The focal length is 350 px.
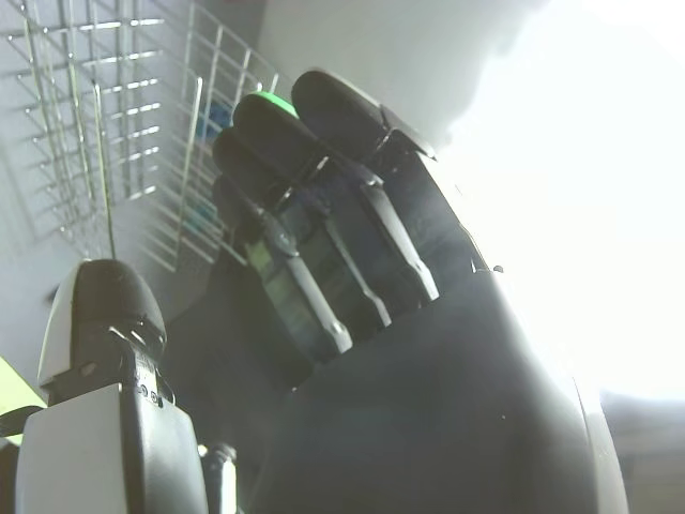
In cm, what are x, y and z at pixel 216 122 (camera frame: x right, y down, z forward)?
(-14.1, -14.0, 33.5)

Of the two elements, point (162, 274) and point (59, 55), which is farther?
point (162, 274)

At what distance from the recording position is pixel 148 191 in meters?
0.391

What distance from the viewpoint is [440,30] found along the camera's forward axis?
0.307 metres

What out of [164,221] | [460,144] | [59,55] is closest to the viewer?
[59,55]

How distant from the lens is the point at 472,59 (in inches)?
12.24

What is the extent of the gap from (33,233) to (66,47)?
173 mm

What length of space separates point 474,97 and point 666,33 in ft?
0.473

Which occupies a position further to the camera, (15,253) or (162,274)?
(162,274)

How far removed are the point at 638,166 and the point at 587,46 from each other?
4.56 inches

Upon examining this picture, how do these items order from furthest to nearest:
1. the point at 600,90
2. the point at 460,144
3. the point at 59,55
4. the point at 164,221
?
1. the point at 164,221
2. the point at 460,144
3. the point at 600,90
4. the point at 59,55

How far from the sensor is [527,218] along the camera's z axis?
0.384m

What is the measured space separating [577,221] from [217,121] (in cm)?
37.9

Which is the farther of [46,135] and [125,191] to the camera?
[125,191]

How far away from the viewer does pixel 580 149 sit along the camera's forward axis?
1.050ft

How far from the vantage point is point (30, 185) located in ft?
0.910

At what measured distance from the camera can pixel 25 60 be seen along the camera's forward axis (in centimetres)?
21.8

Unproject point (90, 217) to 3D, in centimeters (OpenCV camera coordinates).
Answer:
(-27.0, -4.9, 34.2)

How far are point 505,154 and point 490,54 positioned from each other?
0.093 metres

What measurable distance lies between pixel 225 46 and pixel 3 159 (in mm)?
208

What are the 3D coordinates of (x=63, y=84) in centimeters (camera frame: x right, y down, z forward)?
(-21.6, -13.2, 24.4)

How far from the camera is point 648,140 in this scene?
0.294m

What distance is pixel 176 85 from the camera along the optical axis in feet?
1.061
